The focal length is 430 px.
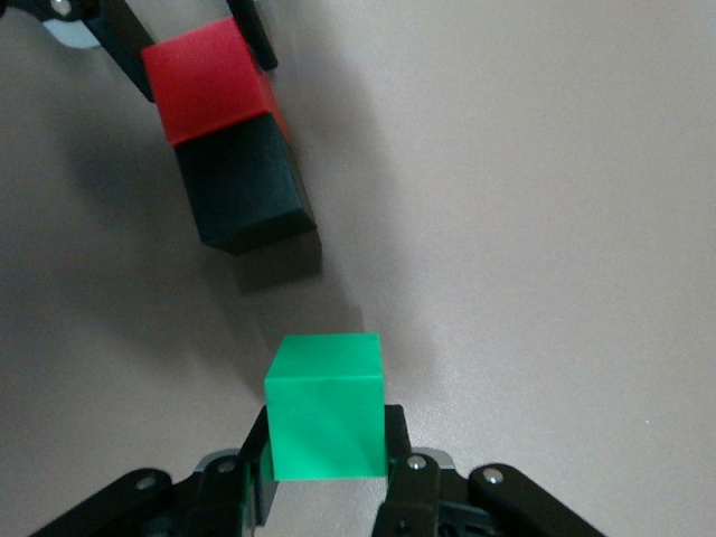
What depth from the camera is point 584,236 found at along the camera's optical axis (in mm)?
186

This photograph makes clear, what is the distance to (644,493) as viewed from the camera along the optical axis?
186 millimetres

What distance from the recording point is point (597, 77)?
0.187 meters

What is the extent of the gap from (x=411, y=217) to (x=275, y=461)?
0.107 metres

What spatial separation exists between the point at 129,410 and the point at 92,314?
42 millimetres

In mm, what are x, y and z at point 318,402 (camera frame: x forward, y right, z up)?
(123, -12, -37)

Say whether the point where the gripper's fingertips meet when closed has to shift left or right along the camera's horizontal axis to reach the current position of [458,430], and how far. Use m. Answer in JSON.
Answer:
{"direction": "right", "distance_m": 0.052}

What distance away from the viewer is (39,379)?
175mm

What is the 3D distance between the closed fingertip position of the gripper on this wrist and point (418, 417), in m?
0.040

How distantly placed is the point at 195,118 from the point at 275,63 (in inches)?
2.06

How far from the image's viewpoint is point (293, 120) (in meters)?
0.182

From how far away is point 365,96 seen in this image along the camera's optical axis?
0.183 m

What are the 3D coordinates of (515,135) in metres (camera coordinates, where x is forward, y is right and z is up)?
(0.185, 0.066, 0.058)

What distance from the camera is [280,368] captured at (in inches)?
5.14

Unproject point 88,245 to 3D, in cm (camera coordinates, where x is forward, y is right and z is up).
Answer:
(17.7, -11.2, 1.0)

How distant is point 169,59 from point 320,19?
73mm

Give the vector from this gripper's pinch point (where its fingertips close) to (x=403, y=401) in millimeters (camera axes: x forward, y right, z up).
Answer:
(18, 29, 5)

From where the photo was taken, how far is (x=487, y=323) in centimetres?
18.4

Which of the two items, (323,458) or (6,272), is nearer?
(323,458)

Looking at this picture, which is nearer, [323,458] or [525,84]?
[323,458]

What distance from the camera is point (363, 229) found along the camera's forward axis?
7.17 inches

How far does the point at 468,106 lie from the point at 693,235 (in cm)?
11.4

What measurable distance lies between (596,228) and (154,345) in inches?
7.62

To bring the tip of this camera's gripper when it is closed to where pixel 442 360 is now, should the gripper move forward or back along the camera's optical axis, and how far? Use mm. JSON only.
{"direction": "forward", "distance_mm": 19}

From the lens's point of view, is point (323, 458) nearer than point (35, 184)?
Yes
